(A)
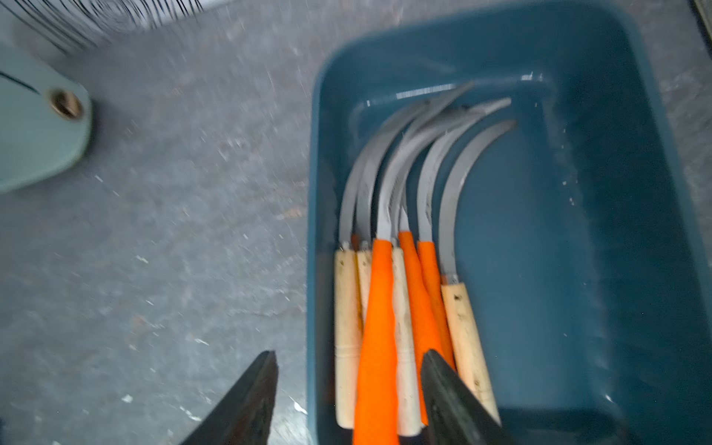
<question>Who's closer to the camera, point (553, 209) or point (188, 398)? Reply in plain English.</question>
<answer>Of the two, point (553, 209) and point (188, 398), the one nearest the camera is point (553, 209).</answer>
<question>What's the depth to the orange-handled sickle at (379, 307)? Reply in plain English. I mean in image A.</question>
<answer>The distance between the lens and the orange-handled sickle at (379, 307) is 19cm.</answer>
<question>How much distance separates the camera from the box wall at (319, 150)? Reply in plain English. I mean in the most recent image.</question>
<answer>The distance between the camera and the box wall at (319, 150) comes out to 22cm.</answer>
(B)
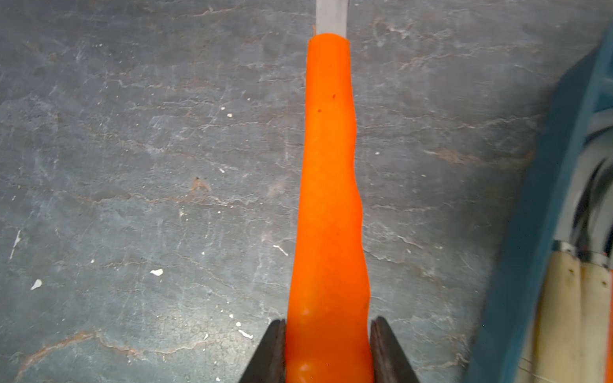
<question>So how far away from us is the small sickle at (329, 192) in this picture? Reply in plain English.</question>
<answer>The estimated depth of the small sickle at (329, 192) from the camera is 9cm.</answer>
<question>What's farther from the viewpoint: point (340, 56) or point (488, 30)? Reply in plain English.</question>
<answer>Comparing how far point (340, 56) and point (488, 30) are from the camera, the farther is point (488, 30).</answer>
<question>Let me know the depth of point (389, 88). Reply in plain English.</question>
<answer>By my estimate, point (389, 88) is 25cm from the camera.</answer>
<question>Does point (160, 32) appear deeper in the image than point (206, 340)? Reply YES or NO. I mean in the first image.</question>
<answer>YES</answer>
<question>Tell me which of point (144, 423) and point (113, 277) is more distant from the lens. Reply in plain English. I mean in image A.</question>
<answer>Of point (144, 423) and point (113, 277), the one with the larger depth is point (113, 277).</answer>
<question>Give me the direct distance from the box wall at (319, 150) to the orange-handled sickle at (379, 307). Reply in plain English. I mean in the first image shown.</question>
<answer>Straight-line distance, the box wall at (319, 150) to the orange-handled sickle at (379, 307): 13cm.</answer>
